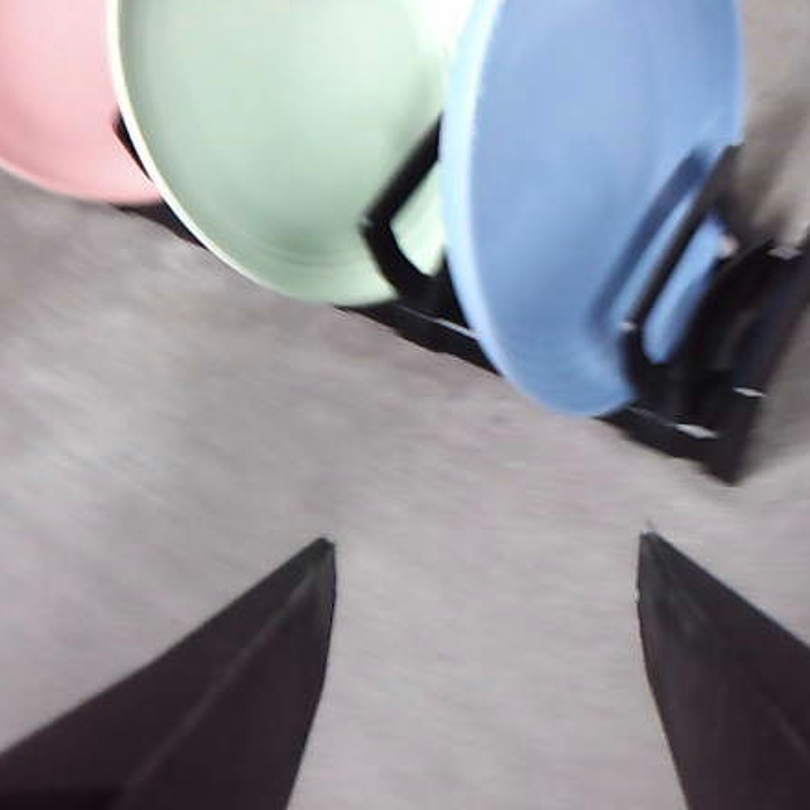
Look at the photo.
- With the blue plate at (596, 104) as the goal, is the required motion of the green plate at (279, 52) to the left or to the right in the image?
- Right
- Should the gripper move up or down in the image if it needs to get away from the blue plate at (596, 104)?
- Down
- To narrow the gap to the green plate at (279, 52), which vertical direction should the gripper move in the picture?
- Up
